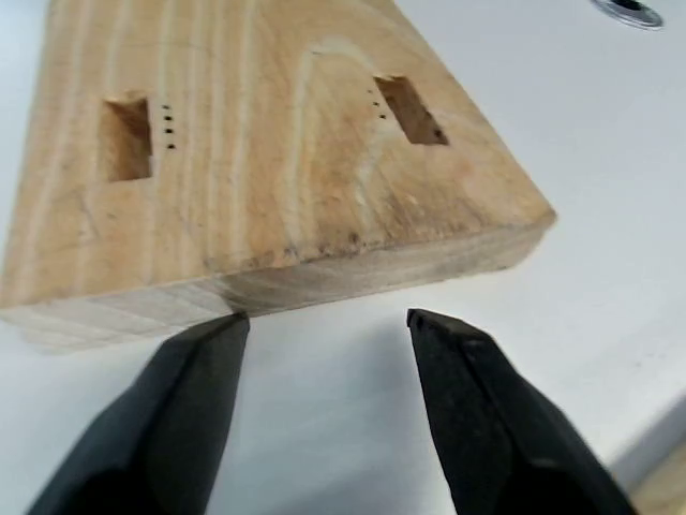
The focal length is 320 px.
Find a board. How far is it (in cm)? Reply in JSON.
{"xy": [253, 156], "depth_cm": 10.2}
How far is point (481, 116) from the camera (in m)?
0.128
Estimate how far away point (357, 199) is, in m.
0.098
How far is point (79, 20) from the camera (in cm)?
12.6
